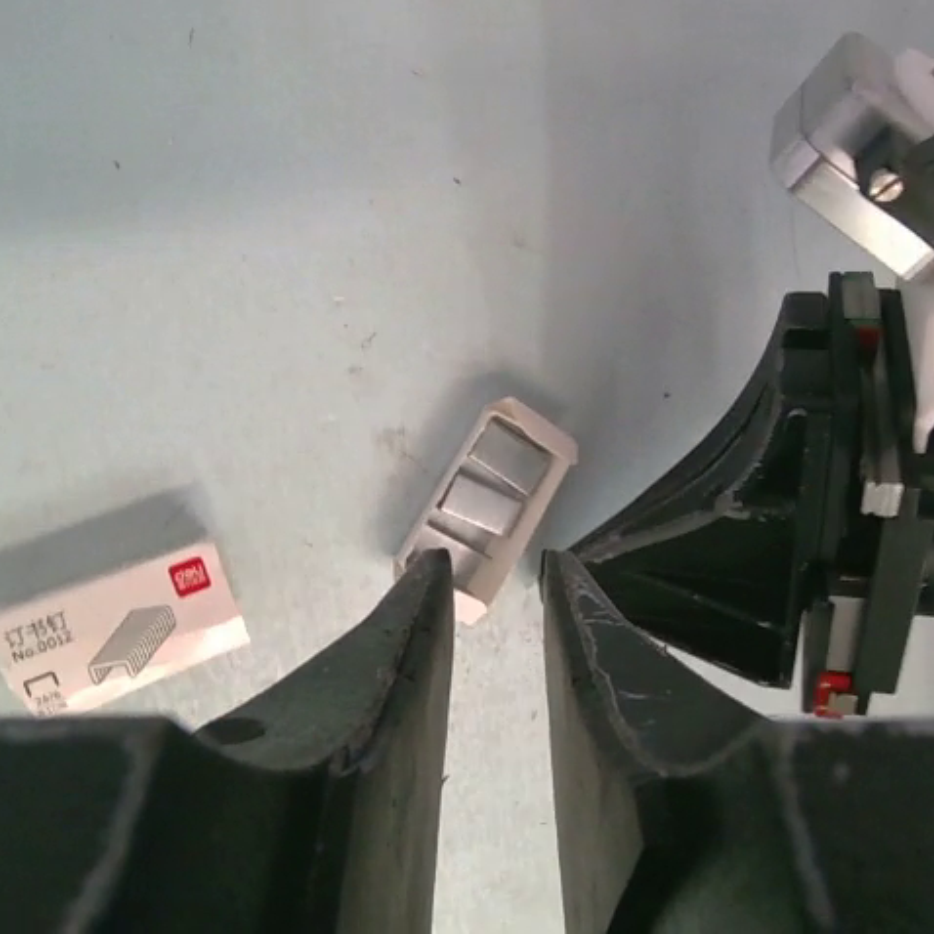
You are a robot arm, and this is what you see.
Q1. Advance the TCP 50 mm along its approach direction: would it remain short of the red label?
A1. nope

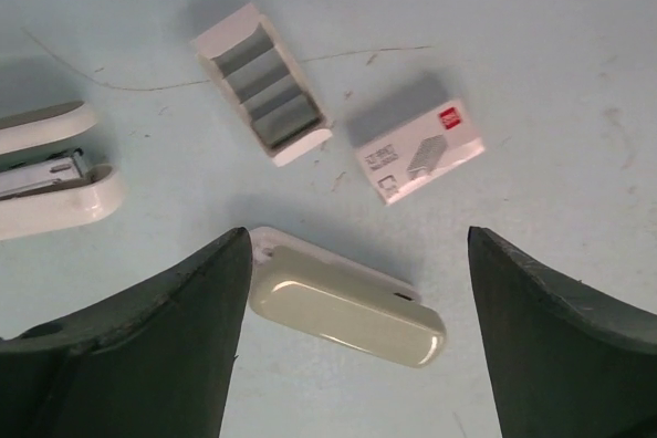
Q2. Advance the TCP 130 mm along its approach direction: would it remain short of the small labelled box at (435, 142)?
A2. nope

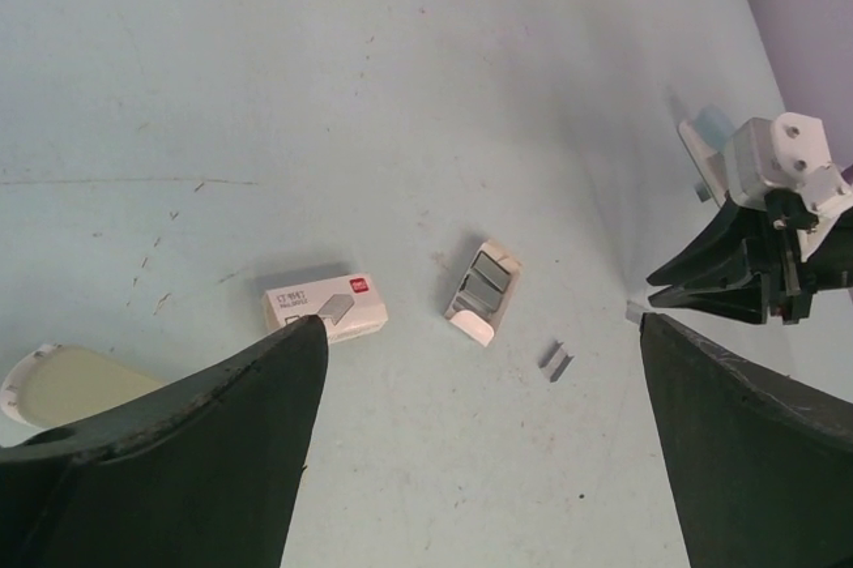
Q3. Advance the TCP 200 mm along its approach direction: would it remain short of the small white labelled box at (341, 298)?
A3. nope

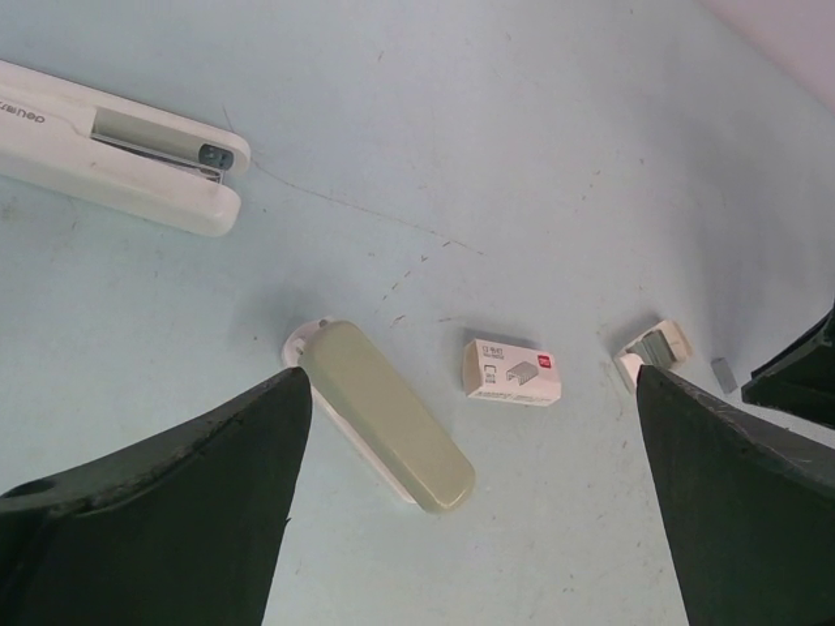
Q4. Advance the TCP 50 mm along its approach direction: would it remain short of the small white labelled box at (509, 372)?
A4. yep

